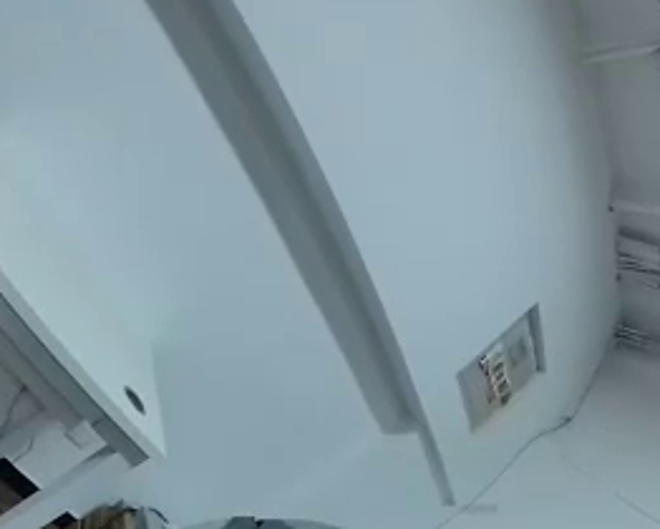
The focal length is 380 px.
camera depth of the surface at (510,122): 1.45 metres
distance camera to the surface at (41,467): 0.91 metres
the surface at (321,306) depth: 1.32 metres
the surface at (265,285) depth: 1.21 metres
